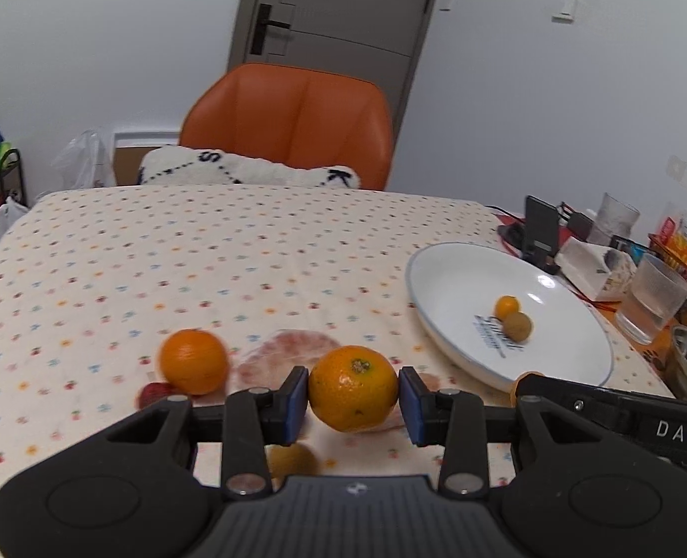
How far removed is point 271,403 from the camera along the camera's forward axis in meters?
0.109

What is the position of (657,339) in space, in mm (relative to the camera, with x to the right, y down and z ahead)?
(453, 86, 388)

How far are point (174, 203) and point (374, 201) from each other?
28.0 centimetres

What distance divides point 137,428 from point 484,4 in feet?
5.471

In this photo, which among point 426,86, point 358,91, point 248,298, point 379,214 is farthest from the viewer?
point 426,86

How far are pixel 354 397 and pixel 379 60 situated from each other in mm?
1786

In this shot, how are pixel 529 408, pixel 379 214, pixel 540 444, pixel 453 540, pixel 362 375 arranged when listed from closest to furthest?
pixel 453 540
pixel 540 444
pixel 529 408
pixel 362 375
pixel 379 214

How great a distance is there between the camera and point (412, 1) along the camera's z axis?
4.567ft

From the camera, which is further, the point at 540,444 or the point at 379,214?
the point at 379,214

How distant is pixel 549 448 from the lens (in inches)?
2.49

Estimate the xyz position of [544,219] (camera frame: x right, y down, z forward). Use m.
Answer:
(0.295, -0.090, 0.486)

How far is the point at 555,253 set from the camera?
47.2 centimetres

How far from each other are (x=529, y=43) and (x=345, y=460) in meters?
1.354

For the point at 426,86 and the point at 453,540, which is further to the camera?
the point at 426,86

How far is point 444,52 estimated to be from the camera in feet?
4.591

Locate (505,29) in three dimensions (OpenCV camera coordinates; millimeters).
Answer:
(591, -933, 1052)

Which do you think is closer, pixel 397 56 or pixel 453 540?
pixel 453 540

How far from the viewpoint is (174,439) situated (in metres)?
0.072

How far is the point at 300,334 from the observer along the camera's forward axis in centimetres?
24.2

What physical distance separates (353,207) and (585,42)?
0.973m

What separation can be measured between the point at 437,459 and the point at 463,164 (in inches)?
53.47

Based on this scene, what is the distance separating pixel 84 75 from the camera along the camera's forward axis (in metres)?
1.121

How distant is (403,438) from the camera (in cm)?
21.1
